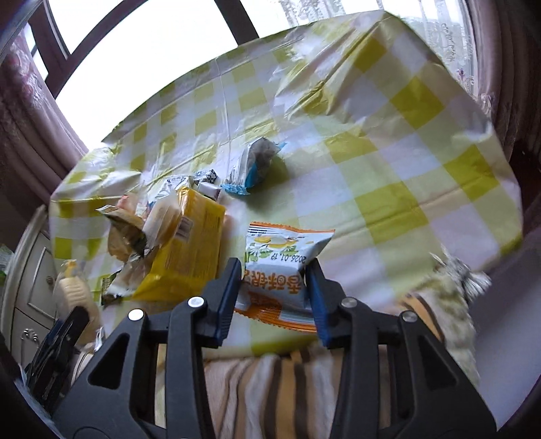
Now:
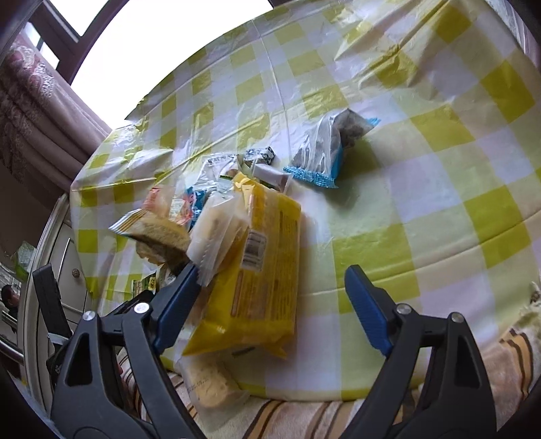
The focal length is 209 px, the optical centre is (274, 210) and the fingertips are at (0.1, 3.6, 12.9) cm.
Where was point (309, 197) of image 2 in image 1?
[234, 204]
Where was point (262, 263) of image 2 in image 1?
[189, 238]
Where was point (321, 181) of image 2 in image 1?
[241, 191]
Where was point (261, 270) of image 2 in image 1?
[188, 242]
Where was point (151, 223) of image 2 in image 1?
[121, 212]
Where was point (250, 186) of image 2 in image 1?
[186, 191]
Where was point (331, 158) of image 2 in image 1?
[246, 173]
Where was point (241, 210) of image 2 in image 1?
[177, 203]
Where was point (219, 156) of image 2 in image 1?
[176, 177]
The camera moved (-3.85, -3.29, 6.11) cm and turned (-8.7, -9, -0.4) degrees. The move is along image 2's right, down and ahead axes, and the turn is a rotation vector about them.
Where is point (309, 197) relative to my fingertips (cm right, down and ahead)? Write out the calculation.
Same point in image 1: (234, 204)
Lens distortion: small
Without the rotation = (234, 204) rotated by (8.7, 9, 0.4) degrees = (267, 172)
Parallax in x = 267 - 309 = -42 px
Pixels from centre = 267 - 274 = -7 px
Depth = (focal length * move right - pixels from centre * move ahead) / parallax = (209 * (-3.85) - (-7) * 6.11) / (-42) = (-804.65 - (-42.77)) / (-42) = -761.88 / (-42) = 18.1 cm
Right of the camera = (x - centre x) * depth / focal length = (309 - 274) * 18.1 / 209 = 3.0 cm
Down from the camera = (y - centre y) * depth / focal length = (197 - 210) * 18.1 / 209 = -1.1 cm
Offset = (right, down, depth) - fingertips = (3.0, -1.1, 18.1) - (0.1, 3.6, 12.9) = (2.9, -4.7, 5.2) cm
Between the fingers? no
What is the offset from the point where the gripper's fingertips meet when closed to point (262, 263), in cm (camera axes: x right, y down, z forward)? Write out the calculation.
Same point in image 1: (189, 238)
Lens distortion: small
Without the rotation = (189, 238) rotated by (8.7, 9, 0.4) degrees = (226, 205)
Parallax in y = 205 - 263 = -58 px
Pixels from centre = 205 - 210 = -5 px
Depth = (focal length * move down - pixels from centre * move ahead) / parallax = (209 * (-3.29) - (-5) * 6.11) / (-58) = (-687.61 - (-30.55)) / (-58) = -657.06 / (-58) = 11.3 cm
Right of the camera = (x - centre x) * depth / focal length = (262 - 274) * 11.3 / 209 = -0.6 cm
Down from the camera = (y - centre y) * depth / focal length = (263 - 210) * 11.3 / 209 = 2.9 cm
Offset = (right, down, depth) - fingertips = (-0.6, 2.9, 11.3) - (0.1, 3.6, 12.9) = (-0.7, -0.7, -1.6) cm
Between the fingers? maybe
